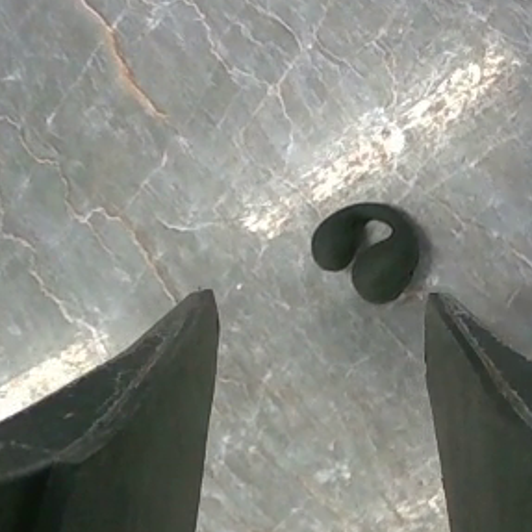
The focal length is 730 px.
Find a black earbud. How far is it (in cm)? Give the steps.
Position in the image: (384, 266)
Opposite edges: (330, 216), (412, 277)
Apparent size = sqrt((412 - 330)**2 + (277 - 216)**2) = 102 px
True size ~ 2.6 cm
Depth = focal length * true size / apparent size = 730 * 2.6 / 102 = 18.6 cm
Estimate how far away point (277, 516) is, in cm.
19.9
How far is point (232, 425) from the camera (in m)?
0.203
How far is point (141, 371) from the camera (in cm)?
10.2
